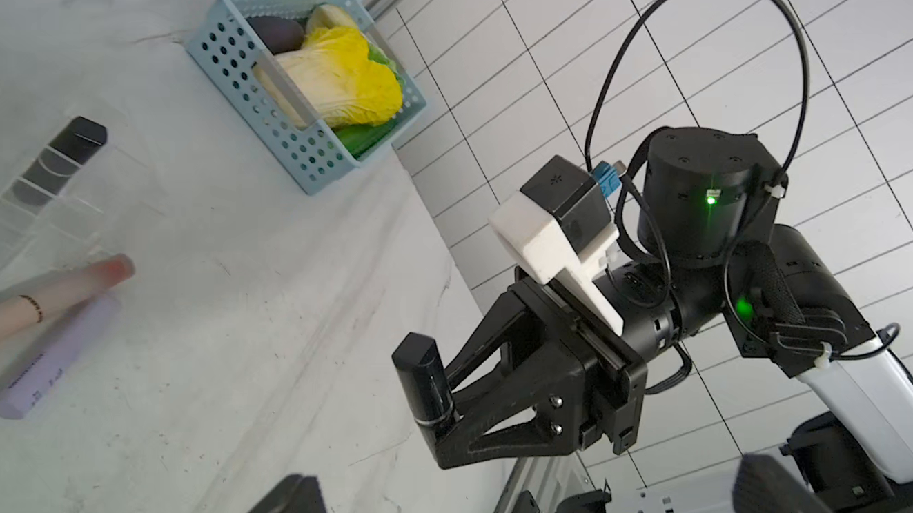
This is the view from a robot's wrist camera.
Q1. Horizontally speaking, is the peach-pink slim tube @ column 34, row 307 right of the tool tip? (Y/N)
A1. N

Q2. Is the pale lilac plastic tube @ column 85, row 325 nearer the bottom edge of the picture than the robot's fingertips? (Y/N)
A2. N

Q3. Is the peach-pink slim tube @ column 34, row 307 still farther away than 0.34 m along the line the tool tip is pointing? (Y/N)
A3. N

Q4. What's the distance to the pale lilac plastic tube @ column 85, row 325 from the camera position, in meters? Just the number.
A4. 0.306

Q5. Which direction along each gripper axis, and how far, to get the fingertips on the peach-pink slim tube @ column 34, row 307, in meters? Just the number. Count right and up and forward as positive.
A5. -0.286, -0.082, 0.170

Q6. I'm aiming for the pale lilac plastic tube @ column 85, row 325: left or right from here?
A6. left

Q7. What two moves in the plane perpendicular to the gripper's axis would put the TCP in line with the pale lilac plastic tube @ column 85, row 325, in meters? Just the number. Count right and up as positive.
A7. -0.275, -0.105

